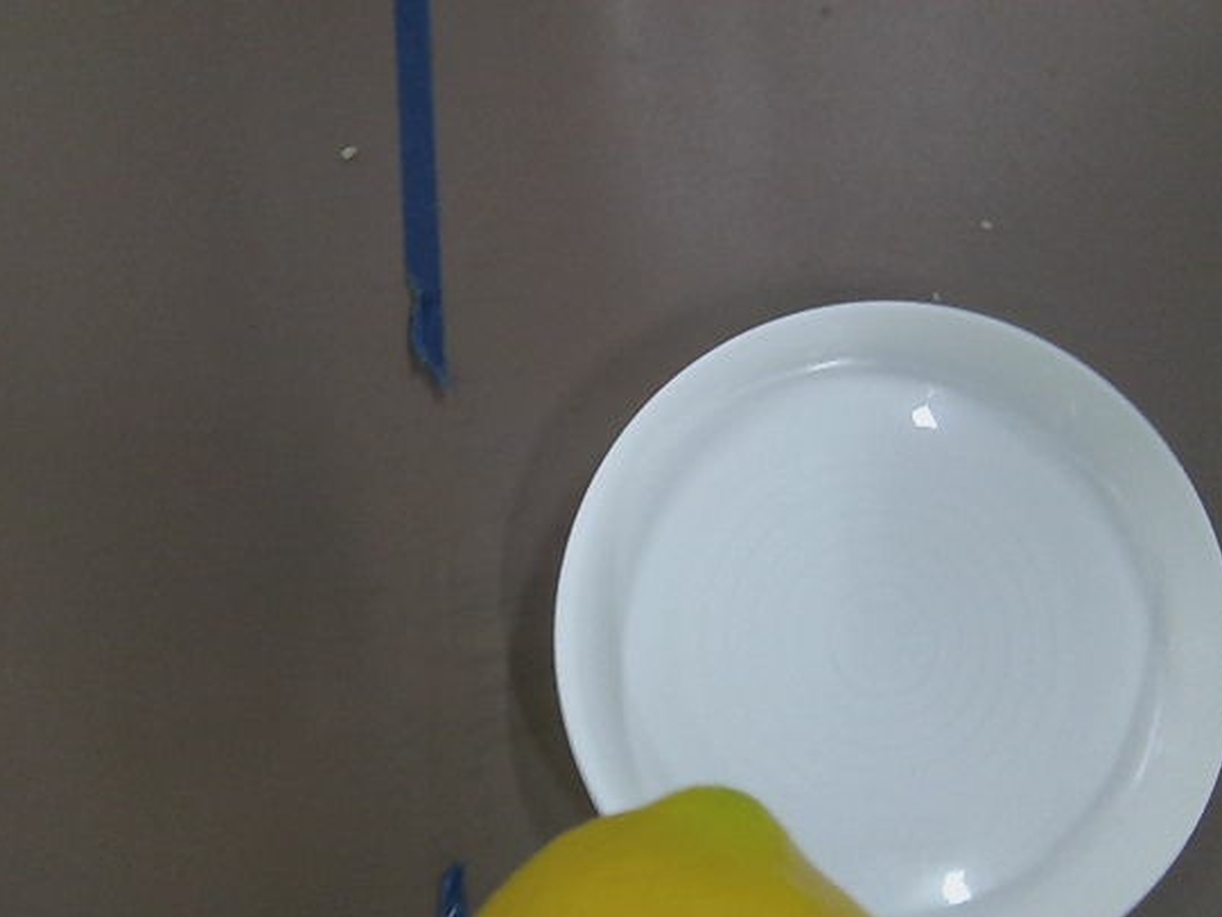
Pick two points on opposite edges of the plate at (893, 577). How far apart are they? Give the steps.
True size ≈ 19.0 cm
Opposite edges: (607, 458), (1212, 787)
Size in the image = √((1212 − 607)² + (787 − 458)²) = 689 px
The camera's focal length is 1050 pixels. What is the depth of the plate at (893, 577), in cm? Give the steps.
Depth = focal length × true size / size in the image = 1050 × 19.0 / 689 = 29.0 cm
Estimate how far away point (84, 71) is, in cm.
28.8
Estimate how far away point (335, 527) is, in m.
0.285
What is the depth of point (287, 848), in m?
0.278
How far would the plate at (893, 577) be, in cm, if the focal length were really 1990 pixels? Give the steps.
Depth = focal length × true size / size in the image = 1990 × 19.0 / 689 = 54.9 cm
